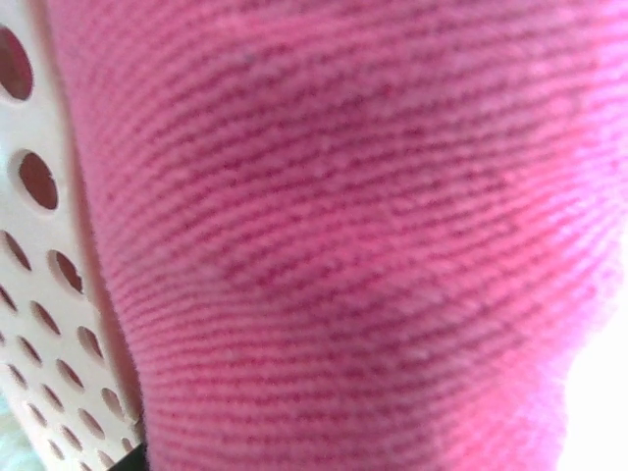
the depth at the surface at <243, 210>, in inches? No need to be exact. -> 2 inches
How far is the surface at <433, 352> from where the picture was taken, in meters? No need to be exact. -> 0.05 meters
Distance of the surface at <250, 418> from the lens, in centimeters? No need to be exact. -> 5 centimeters
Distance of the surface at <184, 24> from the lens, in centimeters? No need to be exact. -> 5 centimeters
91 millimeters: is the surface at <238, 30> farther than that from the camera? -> no
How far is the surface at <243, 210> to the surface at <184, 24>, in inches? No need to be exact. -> 1 inch
